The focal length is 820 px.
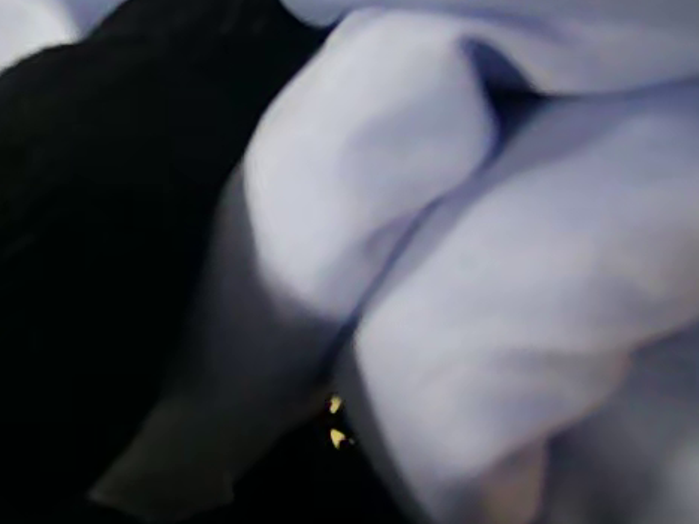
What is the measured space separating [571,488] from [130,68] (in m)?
0.05

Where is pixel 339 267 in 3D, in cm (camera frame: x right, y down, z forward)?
(-0.1, 0.0, 6.8)

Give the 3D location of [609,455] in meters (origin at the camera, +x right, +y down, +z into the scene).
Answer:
(0.021, 0.016, 0.075)

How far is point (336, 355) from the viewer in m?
0.07

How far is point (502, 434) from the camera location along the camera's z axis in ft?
0.22

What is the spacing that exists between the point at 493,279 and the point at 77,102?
0.115 ft

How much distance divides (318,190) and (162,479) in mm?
29

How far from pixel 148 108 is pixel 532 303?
0.03 m

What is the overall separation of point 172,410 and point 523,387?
0.094ft

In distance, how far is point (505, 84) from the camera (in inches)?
2.87

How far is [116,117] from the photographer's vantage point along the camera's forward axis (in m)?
0.06

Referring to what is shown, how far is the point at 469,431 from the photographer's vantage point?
6.8cm

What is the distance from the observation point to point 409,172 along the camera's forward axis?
0.07 m

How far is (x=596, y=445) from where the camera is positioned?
0.07 metres

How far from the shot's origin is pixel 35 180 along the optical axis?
0.06 metres

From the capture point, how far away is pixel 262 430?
0.237 ft

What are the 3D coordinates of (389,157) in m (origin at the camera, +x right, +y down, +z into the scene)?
(0.003, -0.008, 0.066)
